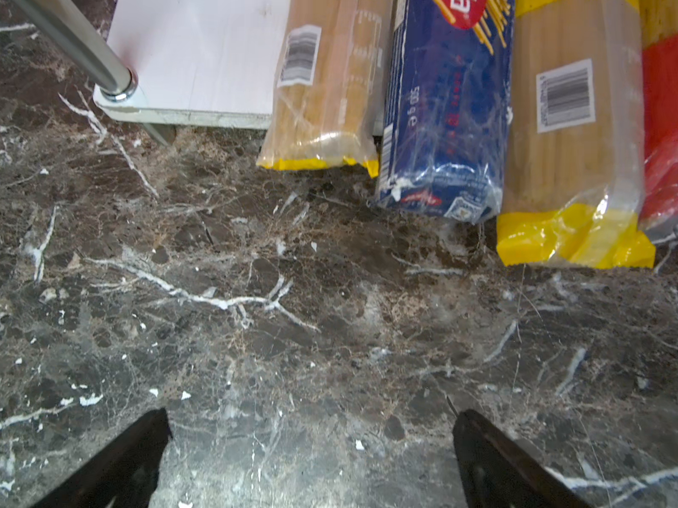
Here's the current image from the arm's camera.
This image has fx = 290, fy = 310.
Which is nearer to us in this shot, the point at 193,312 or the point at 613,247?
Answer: the point at 613,247
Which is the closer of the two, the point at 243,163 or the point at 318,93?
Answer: the point at 318,93
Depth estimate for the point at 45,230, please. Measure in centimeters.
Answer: 25.2 centimetres
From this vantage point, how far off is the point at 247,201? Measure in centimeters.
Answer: 26.5 centimetres
